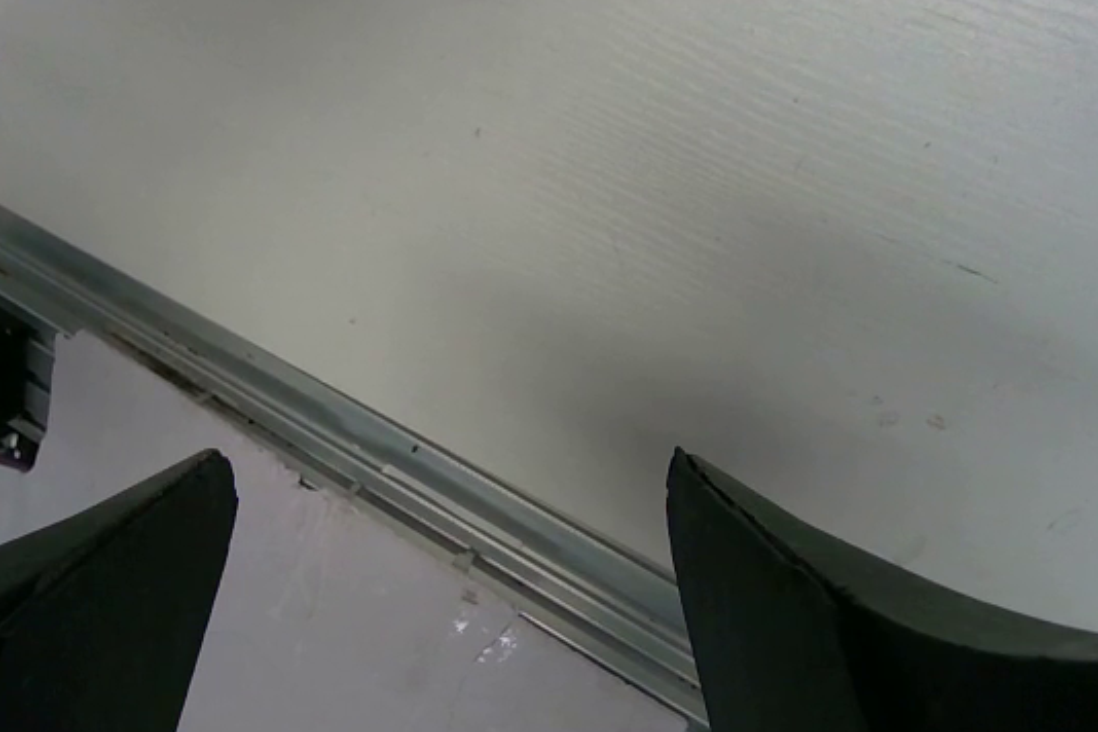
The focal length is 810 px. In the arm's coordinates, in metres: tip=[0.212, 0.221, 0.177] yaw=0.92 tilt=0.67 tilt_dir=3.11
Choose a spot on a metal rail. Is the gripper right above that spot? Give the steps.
Metal rail: pixel (587, 591)
Where the gripper would land: (660, 277)
Gap right in the image ≈ -0.023 m
Gap up in the image ≈ -0.146 m
Image right, in the arm's axes = (cos(yaw), sin(yaw)) = (cos(0.92), sin(0.92)) = (0.606, 0.796)
Image up, in the arm's axes = (-sin(yaw), cos(yaw)) = (-0.796, 0.606)
Move = gap right × image right + gap up × image up = -0.023 × (0.606, 0.796) + (-0.146) × (-0.796, 0.606) = (0.102, -0.107) m
Goal = tip + move = (0.212, 0.221) + (0.102, -0.107) = (0.314, 0.114) m
Distance to move = √(0.102² + (-0.107)²) = 0.148 m
Lined up (within 0.02 m)? 0.148 ≥ 0.02, so no
